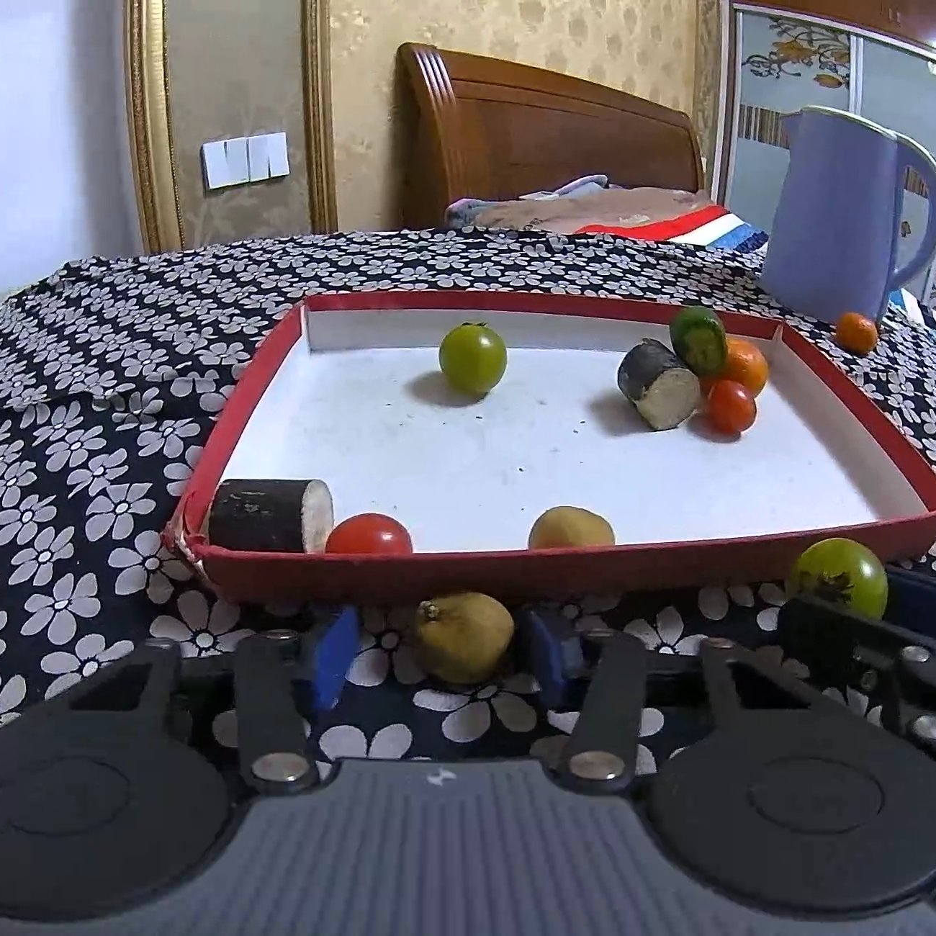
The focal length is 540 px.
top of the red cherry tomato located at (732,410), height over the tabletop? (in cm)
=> 2.4
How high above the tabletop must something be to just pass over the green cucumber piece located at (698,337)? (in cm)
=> 5.5
